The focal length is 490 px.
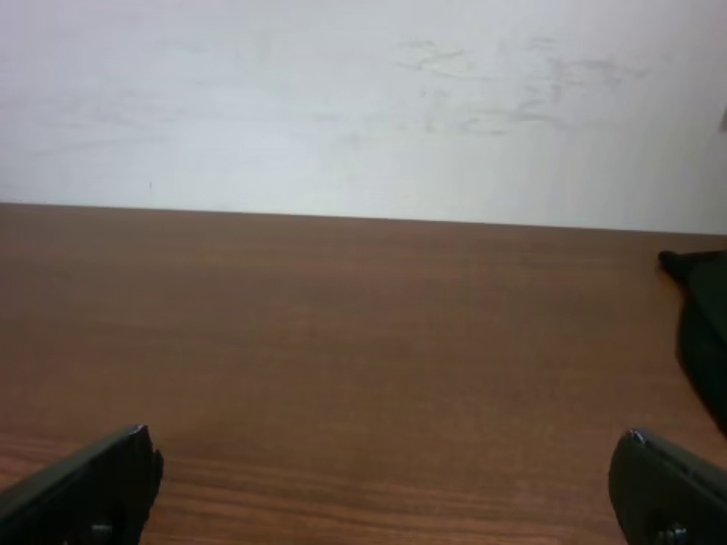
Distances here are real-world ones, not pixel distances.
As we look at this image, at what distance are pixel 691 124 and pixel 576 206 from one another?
14.9 centimetres

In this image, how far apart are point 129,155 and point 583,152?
1.823 feet

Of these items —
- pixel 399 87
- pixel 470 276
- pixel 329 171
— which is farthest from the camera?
pixel 329 171

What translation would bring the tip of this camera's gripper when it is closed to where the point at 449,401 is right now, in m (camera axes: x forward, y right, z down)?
(0.250, 0.057, 0.057)

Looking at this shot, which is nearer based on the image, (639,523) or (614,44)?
(639,523)

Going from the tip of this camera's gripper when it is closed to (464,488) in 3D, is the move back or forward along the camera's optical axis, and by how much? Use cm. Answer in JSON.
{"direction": "forward", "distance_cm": 18.8}

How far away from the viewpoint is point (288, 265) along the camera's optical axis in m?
0.524

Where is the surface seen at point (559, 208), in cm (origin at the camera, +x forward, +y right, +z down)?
(59.7, 24.3, -8.0)

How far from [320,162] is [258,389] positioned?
1.082 ft

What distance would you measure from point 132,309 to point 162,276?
0.207 ft

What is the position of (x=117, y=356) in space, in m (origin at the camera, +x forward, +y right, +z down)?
(0.394, -0.194, 0.066)

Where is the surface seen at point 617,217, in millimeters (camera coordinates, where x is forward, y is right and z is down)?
(594, 315, -68)

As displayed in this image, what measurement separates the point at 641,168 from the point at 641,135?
40mm

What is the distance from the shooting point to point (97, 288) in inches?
19.12

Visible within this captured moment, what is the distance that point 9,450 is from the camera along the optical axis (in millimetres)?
313

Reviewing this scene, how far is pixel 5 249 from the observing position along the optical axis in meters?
0.559

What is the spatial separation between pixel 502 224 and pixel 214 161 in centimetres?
36.9

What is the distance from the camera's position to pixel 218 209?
2.138 ft

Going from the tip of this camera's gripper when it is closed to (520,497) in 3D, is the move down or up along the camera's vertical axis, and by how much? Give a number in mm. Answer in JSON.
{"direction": "down", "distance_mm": 94}

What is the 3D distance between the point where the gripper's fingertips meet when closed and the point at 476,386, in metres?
0.280

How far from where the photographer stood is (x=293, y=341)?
0.410 meters

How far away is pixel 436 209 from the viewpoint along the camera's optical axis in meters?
0.617

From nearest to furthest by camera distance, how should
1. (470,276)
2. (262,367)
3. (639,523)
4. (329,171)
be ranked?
(639,523) < (262,367) < (470,276) < (329,171)

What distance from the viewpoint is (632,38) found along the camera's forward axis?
499 mm

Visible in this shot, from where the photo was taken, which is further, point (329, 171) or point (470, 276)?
point (329, 171)

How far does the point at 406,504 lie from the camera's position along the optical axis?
27.5 centimetres

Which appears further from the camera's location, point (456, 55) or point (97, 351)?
point (456, 55)
